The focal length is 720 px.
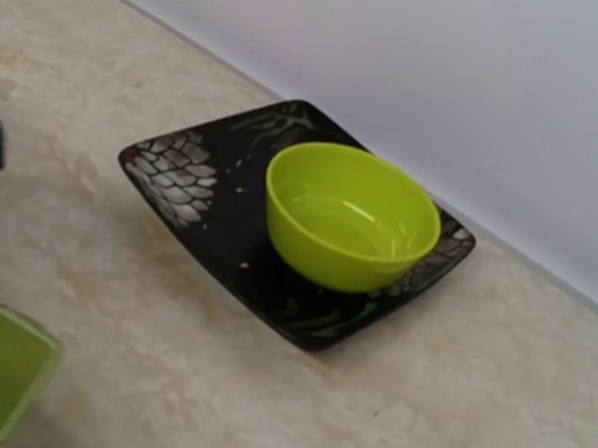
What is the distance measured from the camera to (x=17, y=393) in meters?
0.210

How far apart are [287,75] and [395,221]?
230 mm

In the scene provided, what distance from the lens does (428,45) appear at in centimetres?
55.9

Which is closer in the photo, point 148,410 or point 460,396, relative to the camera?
point 148,410

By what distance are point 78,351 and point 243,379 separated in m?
0.091

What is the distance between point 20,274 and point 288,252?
156mm

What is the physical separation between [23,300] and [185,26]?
1.287ft

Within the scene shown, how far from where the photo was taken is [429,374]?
0.435 m

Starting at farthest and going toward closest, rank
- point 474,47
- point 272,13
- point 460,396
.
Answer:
point 272,13, point 474,47, point 460,396

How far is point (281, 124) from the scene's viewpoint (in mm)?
555

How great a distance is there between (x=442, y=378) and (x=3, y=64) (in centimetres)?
40.5

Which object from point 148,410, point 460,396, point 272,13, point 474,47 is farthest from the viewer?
point 272,13

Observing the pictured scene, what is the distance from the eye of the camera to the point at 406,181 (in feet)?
1.550

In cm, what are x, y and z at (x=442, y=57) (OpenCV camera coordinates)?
(11.4, -13.2, 55.7)

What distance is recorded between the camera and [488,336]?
478mm

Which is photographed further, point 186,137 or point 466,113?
point 466,113

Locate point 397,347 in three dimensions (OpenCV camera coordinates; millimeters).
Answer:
(61, 77, 444)

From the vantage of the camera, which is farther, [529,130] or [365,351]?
[529,130]

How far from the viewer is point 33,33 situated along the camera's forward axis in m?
0.586

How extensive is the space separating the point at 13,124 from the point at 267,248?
0.205 m

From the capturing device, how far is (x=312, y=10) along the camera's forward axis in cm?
60.4

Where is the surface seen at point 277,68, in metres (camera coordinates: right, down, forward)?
(-0.020, -0.143, 0.649)

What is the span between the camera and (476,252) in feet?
1.772
